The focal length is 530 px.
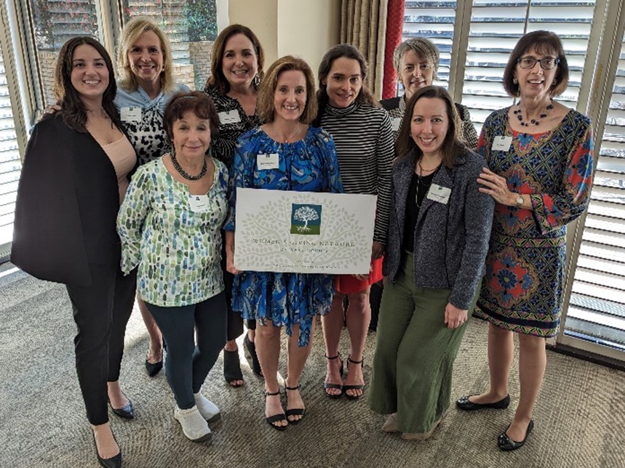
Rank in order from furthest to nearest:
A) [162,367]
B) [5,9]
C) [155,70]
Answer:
[5,9], [162,367], [155,70]

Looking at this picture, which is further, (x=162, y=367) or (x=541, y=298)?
(x=162, y=367)

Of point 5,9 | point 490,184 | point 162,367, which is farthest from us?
point 5,9

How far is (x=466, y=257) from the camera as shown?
6.47 feet

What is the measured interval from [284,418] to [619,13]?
2537 millimetres

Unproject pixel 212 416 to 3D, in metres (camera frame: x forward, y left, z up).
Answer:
(2.48, 0.47, -0.86)

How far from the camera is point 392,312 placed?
2.24m

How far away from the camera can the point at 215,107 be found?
7.15 feet

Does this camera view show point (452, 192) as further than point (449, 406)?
No

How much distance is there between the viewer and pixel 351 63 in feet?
7.37

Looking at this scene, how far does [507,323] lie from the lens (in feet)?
7.24

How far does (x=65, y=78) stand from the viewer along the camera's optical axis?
1940mm

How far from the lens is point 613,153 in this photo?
2.72 metres

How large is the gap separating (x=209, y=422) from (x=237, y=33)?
5.89 feet

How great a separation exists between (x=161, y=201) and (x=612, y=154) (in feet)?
7.39

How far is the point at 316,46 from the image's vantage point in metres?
3.48

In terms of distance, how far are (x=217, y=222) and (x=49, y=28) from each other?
3036mm

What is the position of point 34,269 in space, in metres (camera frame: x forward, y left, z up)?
(1.96, 1.04, -0.13)

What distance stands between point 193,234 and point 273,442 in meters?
1.03

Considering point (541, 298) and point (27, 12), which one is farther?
point (27, 12)

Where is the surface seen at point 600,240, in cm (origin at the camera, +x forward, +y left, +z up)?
(284, -154, -4)

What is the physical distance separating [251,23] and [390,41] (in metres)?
0.91

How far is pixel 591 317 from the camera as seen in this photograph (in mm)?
2994
